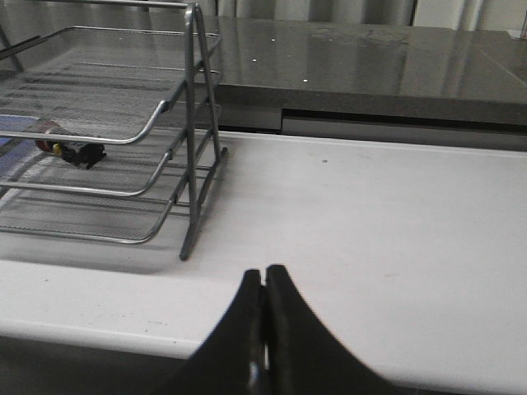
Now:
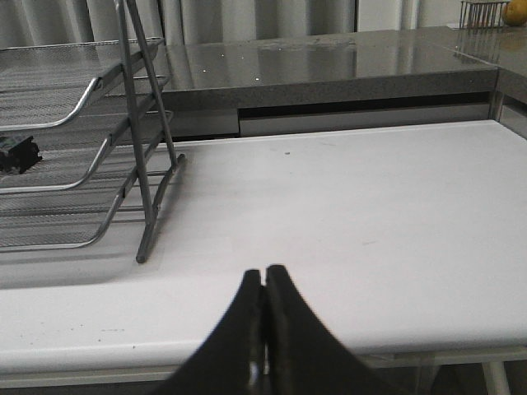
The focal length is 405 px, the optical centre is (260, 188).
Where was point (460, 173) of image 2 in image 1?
[488, 210]
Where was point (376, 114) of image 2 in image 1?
[417, 131]
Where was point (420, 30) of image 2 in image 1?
[478, 35]
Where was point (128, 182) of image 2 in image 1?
[180, 187]
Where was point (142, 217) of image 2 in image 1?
[187, 212]
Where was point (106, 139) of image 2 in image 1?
[166, 153]
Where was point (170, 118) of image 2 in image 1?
[219, 113]
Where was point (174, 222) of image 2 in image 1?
[213, 221]
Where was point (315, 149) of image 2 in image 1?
[352, 160]
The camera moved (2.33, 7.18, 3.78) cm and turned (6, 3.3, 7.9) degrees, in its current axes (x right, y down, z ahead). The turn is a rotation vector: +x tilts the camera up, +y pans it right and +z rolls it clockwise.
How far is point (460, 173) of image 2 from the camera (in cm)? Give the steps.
In image 1: (488, 210)
Lens distortion: small
Corrected for the turn = (488, 210) rotated by (-6, -3.3, -7.9) degrees = (463, 222)
Disparity in y = 222 - 173 = 49 px
Pixels from centre = 222 - 188 = 34 px
Depth = (focal length * move down - pixels from centre * move ahead) / disparity = (405 * 7.18 - 34 * 3.78) / 49 = (2907.9 - 128.52) / 49 = 2779.38 / 49 = 56.7 cm
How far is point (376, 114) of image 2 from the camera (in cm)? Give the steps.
In image 1: (417, 131)
Lens distortion: small
Corrected for the turn = (417, 131) rotated by (-6, -3.3, -7.9) degrees = (383, 156)
Disparity in y = 156 - 114 = 42 px
Pixels from centre = 156 - 188 = -32 px
Depth = (focal length * move down - pixels from centre * move ahead) / disparity = (405 * 7.18 - (-32) * 3.78) / 42 = (2907.9 - (-120.96)) / 42 = 3028.86 / 42 = 72.1 cm
